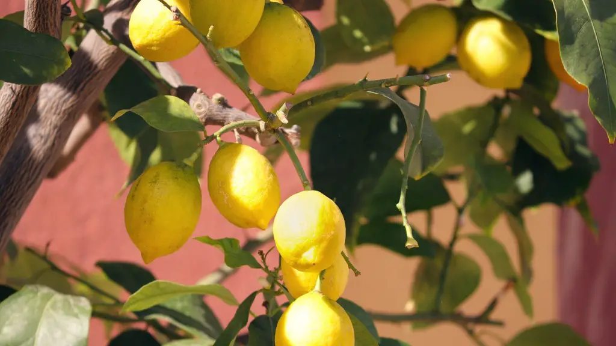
Find out if the lemon located at column 162, row 208 is farther than 400 mm from the camera
Yes or no?
Answer: Yes
Estimate the real-world distance between the lemon stem located at column 405, row 172 and the lemon located at column 162, row 208.
Answer: 185 mm
In this picture, how far from the camera is the lemon stem located at column 405, row 172?
Answer: 735 mm
Compute the depth of pixel column 277, row 46 in camera coordinates.
Answer: 722 mm
Along the viewing direction, how far away is pixel column 11, row 74?
Answer: 722 mm
Work out how far pixel column 214, row 22 is from pixel column 277, row 46.
Answer: 55 mm
